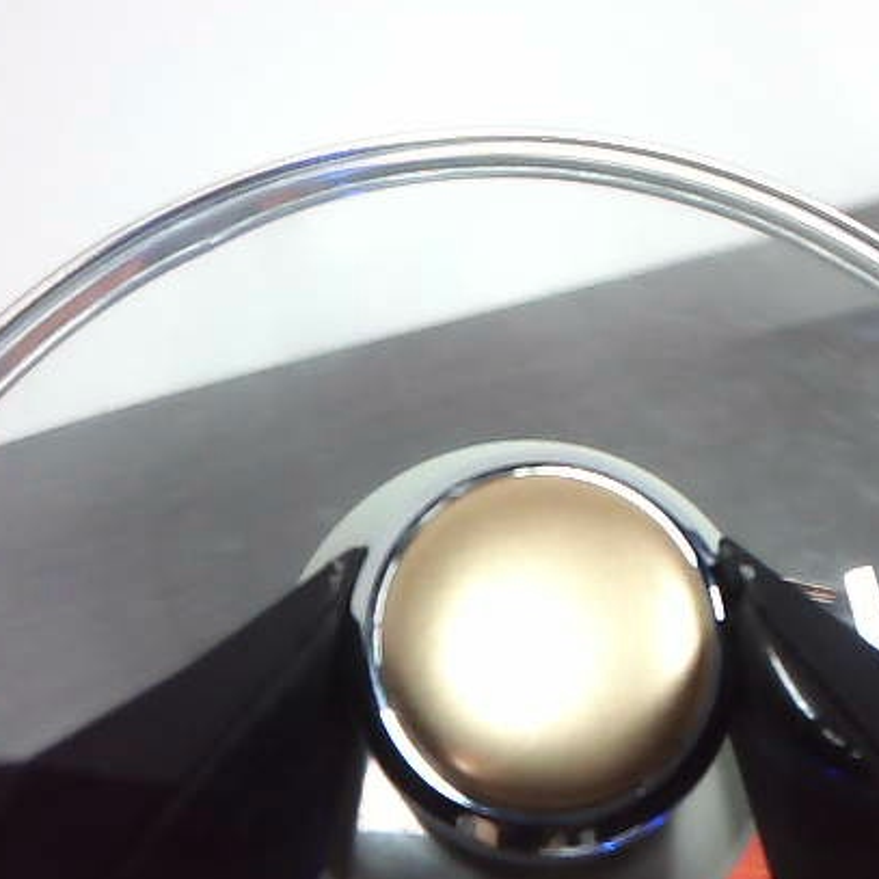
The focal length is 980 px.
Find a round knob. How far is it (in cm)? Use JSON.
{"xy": [547, 633], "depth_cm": 9.7}
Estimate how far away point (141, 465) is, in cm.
74.1
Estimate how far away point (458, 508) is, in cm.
10.5
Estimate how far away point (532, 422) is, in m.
0.751
